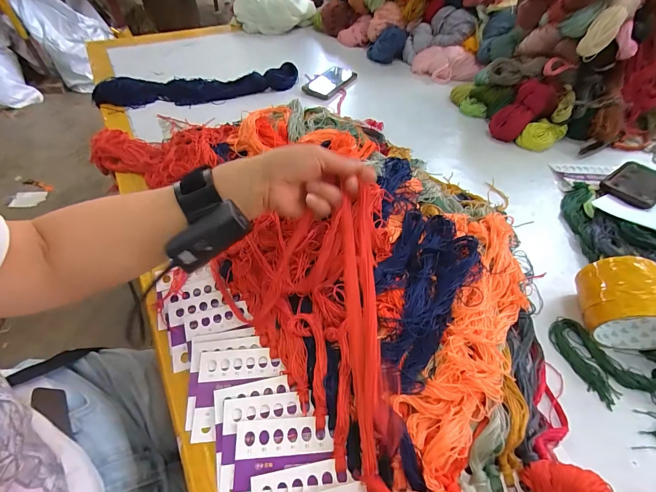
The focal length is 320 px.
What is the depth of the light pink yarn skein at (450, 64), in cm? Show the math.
Edge pixels: (411, 66), (481, 66)
True size ≈ 18.2 cm
Size in pixels = 481 − 411 = 70 px
Depth = focal length × true size ÷ size in pixels = 320 × 18.2 ÷ 70 = 83.2 cm
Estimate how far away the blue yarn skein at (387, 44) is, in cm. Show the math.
Edge pixels: (392, 25), (381, 64)
True size ≈ 10.9 cm
Size in pixels = √((392 − 381)² + (64 − 25)²) = 41 px
Depth = focal length × true size ÷ size in pixels = 320 × 10.9 ÷ 41 = 85.1 cm
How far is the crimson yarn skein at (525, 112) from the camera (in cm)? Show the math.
Edge pixels: (489, 133), (552, 86)
True size ≈ 16.1 cm
Size in pixels = √((552 − 489)² + (133 − 86)²) = 79 px
Depth = focal length × true size ÷ size in pixels = 320 × 16.1 ÷ 79 = 65.2 cm
